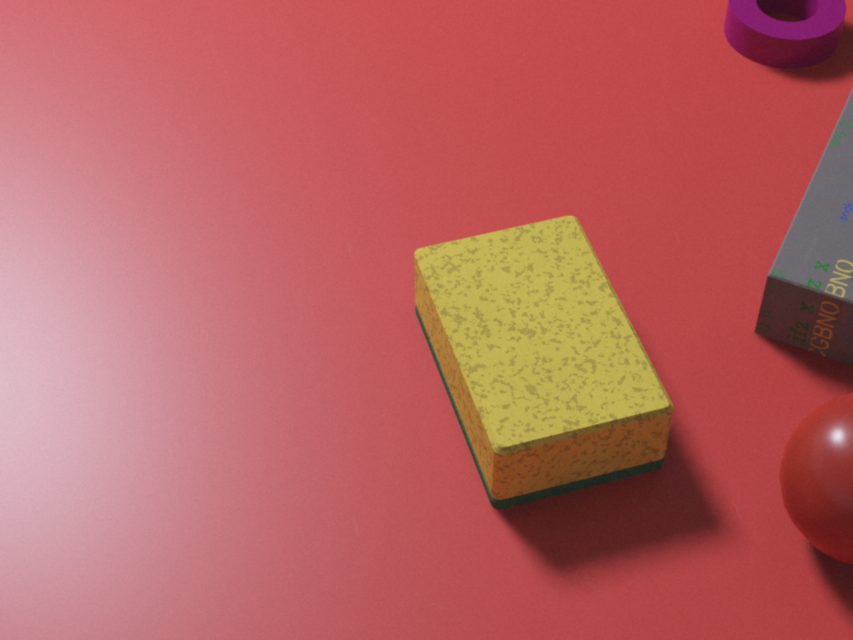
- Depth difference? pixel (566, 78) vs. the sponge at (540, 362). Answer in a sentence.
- Subtracting the depth of the sponge at (540, 362) from that of pixel (566, 78) gives 176 mm.
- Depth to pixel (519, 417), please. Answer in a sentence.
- Seen from the camera, pixel (519, 417) lies at a depth of 596 mm.
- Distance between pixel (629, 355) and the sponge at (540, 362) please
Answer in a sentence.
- Between pixel (629, 355) and the sponge at (540, 362), the distance is 36 mm.
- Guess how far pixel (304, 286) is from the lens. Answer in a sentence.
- From the viewpoint of this photo, pixel (304, 286) is 697 mm away.
